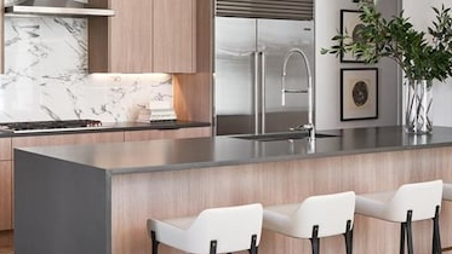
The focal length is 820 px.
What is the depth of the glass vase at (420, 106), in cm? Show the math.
Opposite edges: (418, 80), (418, 134)
Physical span: about 36.4 cm
Span in the image = 134 - 80 = 54 px
Distance from the camera = focal length * physical span / span in the image = 820 * 36.4 / 54 = 552.7 cm
